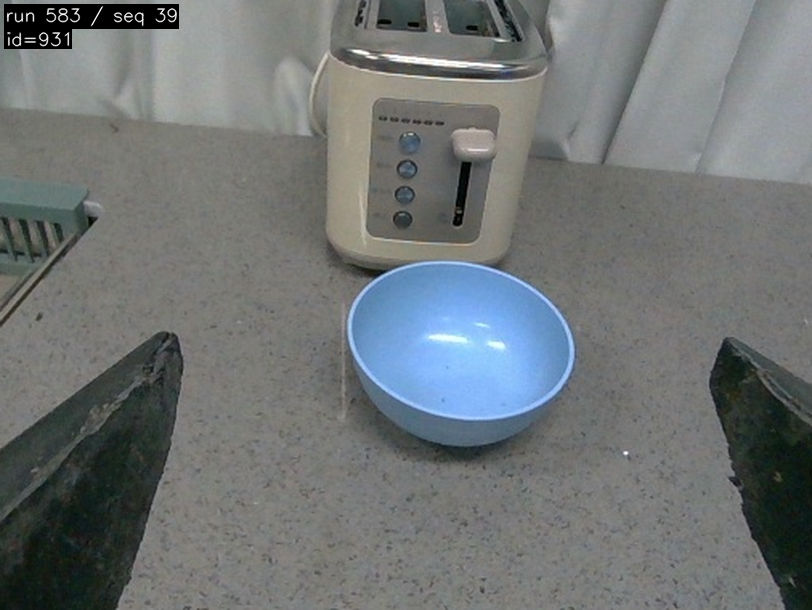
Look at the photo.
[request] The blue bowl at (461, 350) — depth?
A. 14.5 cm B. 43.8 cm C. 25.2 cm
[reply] B
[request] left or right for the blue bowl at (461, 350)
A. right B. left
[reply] A
